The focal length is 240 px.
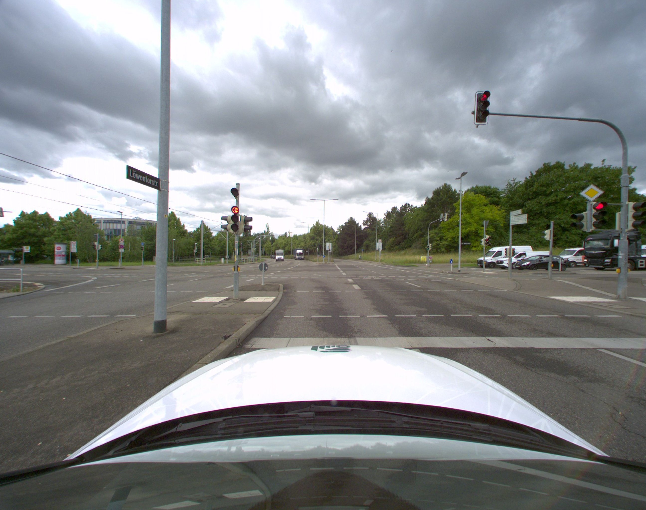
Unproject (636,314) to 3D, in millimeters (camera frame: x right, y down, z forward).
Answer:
(7490, 1452, 5867)

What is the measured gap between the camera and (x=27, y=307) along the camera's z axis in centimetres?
731

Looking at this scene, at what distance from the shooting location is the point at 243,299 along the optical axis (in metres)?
8.26

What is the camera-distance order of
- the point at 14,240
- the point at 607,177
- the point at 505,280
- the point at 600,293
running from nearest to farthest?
the point at 600,293 → the point at 505,280 → the point at 607,177 → the point at 14,240

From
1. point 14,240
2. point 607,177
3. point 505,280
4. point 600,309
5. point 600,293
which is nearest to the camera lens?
point 600,309

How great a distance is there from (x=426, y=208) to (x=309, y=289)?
55.5 meters

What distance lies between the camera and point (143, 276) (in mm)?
19167

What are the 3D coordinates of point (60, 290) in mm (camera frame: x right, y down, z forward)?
(-12536, 1705, 11361)

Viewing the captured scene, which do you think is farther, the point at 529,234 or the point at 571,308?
the point at 529,234

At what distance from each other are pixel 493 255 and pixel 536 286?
20381 millimetres

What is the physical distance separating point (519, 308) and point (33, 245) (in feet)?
273

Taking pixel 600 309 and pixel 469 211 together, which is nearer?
pixel 600 309

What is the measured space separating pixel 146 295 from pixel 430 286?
474 inches

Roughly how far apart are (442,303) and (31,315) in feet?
37.6

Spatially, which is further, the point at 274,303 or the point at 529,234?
the point at 529,234

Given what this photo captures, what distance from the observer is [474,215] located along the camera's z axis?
4442cm

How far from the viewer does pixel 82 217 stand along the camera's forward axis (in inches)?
1772

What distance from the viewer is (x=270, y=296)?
28.2ft

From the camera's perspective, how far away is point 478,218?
147 feet

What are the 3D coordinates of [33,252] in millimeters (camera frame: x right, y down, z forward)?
(-63434, -197, 52206)

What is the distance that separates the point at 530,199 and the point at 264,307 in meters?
57.8

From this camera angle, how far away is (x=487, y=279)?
1378cm

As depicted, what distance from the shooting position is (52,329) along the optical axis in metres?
5.14
